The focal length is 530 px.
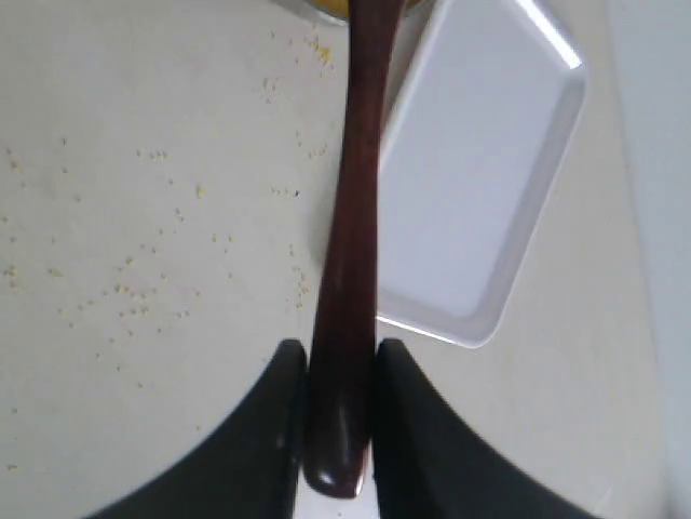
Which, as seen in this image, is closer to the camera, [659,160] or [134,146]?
[134,146]

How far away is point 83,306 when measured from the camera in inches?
9.84

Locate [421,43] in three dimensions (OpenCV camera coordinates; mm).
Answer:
(49, -121, 336)

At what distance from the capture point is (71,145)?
23.3 centimetres

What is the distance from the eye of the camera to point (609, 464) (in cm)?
68.3

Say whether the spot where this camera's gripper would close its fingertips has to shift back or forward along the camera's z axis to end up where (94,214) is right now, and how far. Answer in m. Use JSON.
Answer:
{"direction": "forward", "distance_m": 0.124}

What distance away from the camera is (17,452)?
0.807ft

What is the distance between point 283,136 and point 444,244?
0.16m

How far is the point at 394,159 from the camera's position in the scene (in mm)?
350

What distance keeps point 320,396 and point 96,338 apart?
0.19m

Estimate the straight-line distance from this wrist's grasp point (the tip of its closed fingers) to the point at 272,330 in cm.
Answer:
20.5

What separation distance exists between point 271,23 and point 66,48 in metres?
0.10

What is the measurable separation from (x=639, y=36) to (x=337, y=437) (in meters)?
0.49

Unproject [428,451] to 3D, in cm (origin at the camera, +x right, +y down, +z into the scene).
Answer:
(1.2, 3.0, 7.5)

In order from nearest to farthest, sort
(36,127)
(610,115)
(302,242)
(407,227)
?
(36,127), (302,242), (407,227), (610,115)

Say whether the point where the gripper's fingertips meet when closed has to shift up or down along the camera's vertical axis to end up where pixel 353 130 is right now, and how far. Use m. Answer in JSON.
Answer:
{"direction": "up", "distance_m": 0.055}

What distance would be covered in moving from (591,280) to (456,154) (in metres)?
0.26

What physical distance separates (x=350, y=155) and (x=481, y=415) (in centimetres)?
42.0

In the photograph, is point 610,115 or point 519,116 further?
point 610,115

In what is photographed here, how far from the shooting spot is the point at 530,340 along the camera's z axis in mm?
504

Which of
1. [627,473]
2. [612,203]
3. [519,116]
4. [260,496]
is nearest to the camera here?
[260,496]

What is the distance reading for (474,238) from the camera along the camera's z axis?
0.42 metres

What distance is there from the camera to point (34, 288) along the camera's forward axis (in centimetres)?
23.6

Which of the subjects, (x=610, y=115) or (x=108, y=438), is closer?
(x=108, y=438)

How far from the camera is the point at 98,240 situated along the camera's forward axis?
0.25 metres

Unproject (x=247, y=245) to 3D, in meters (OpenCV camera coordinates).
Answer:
(-0.053, 0.005, 0.297)

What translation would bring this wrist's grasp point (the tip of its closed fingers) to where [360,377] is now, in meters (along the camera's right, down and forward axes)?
(0.004, -0.004, -0.013)
